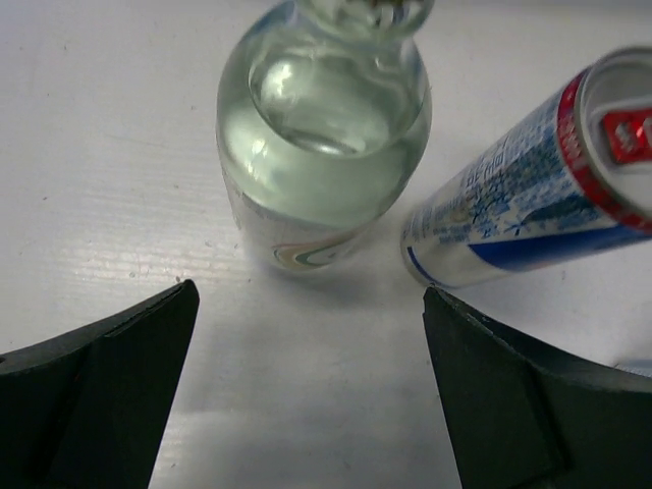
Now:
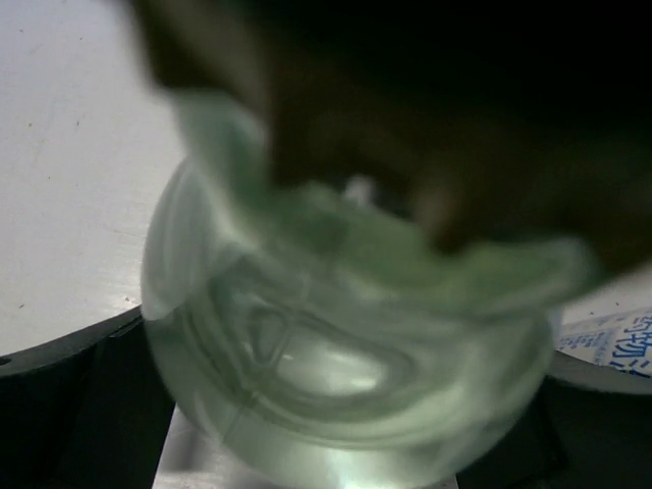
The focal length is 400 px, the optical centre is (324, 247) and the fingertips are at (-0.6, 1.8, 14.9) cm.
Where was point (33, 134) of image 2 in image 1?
[25, 57]
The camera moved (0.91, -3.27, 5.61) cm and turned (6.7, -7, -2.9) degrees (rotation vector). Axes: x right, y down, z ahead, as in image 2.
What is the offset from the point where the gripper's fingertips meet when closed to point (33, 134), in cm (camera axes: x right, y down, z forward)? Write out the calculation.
In image 1: (25, 57)
Lens distortion: small
With the camera's turn undone = (25, 57) rotated by (-6.7, 7, 2.9) degrees = (114, 111)
Shift in x = 114 - 33 = 81 px
Pixels from centre = 114 - 324 = -210 px
Depth = (focal length · move right - pixels from centre · move ahead) / shift = (400 · 0.91 - (-210) · 5.61) / 81 = (364 - (-1178.1)) / 81 = 1542.1 / 81 = 19.0 cm
Right of the camera ≈ -14.0 cm
Down from the camera ≈ -5.4 cm
Offset = (right, down, depth) - fingertips = (-14.0, -5.4, 19.0) - (-0.6, 1.8, 14.9) = (-13.4, -7.2, 4.1) cm
Between the fingers? no
